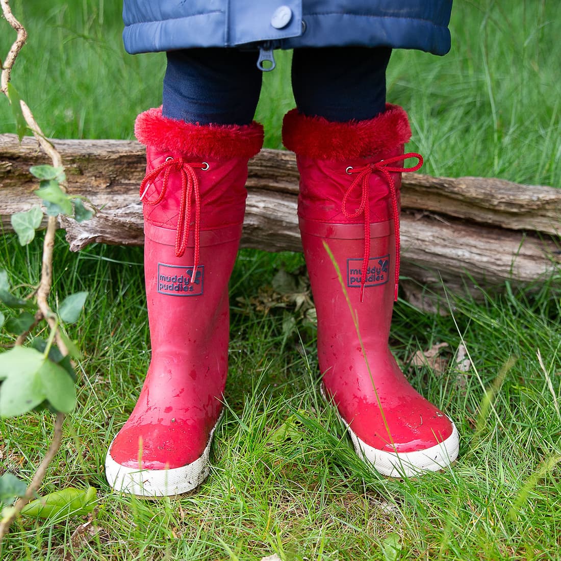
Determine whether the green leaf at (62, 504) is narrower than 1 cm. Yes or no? No.
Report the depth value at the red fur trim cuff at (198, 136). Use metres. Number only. 0.70
